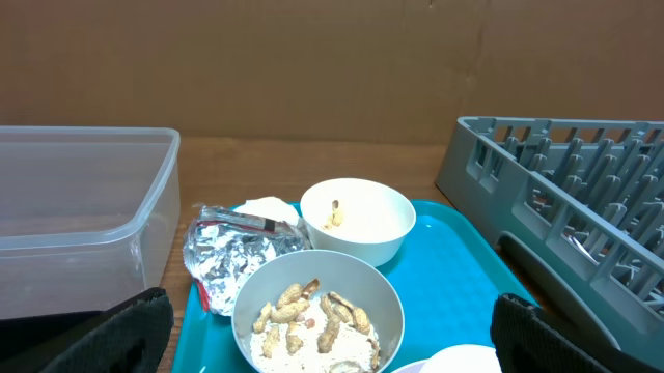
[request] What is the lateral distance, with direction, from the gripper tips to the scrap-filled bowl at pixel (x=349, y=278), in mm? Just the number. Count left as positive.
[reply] -14
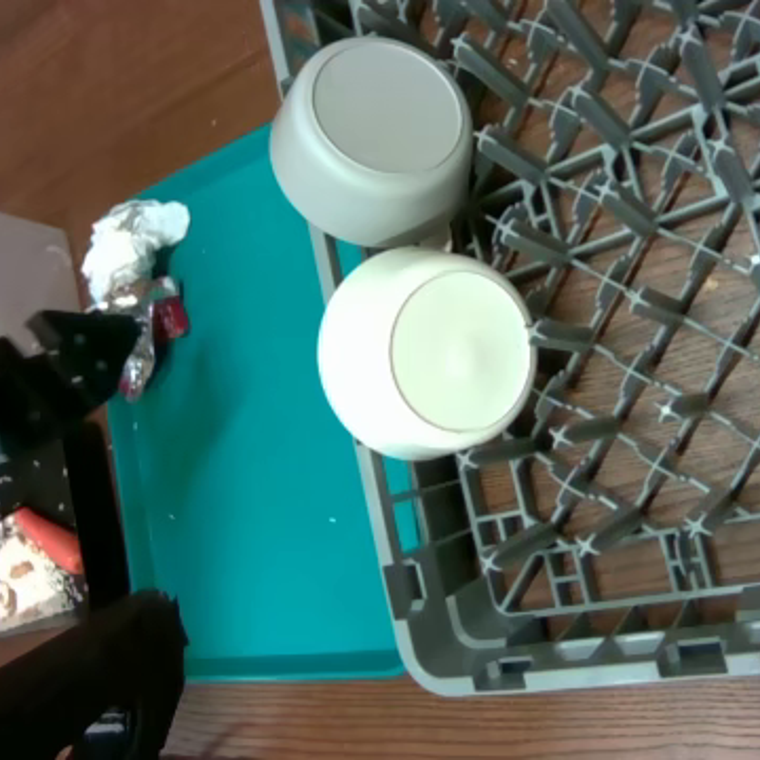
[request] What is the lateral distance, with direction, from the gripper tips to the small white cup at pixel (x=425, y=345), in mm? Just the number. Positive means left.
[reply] +25
